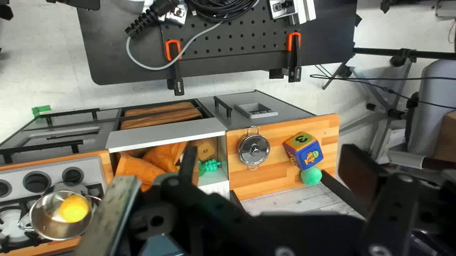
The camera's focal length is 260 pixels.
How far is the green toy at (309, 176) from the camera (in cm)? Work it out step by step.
Actual span ≈ 6.4 cm
Opposite edges: (302, 180), (321, 172)
Span in the image = √((321 − 302)² + (180 − 172)²) = 21 px
Depth = focal length × actual span ÷ span in the image = 260 × 6.4 ÷ 21 = 79.2 cm
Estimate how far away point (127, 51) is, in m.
0.497
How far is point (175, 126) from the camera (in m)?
0.848
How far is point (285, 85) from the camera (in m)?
1.390
